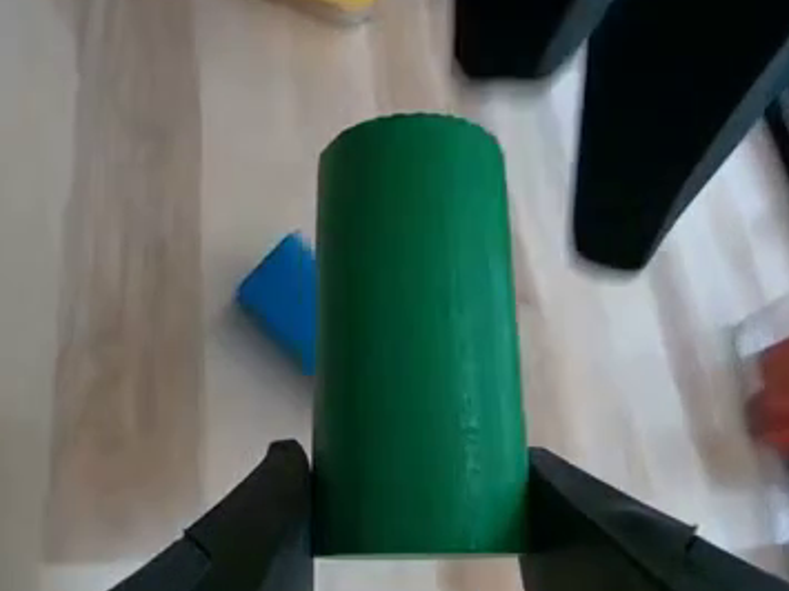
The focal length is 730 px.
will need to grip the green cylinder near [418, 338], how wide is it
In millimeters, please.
26 millimeters
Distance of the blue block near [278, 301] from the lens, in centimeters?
24.2 centimeters
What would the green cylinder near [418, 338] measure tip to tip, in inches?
2.3 inches
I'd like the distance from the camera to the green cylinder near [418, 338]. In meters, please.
0.091 meters
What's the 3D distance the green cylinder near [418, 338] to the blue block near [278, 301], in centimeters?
15.5 centimeters
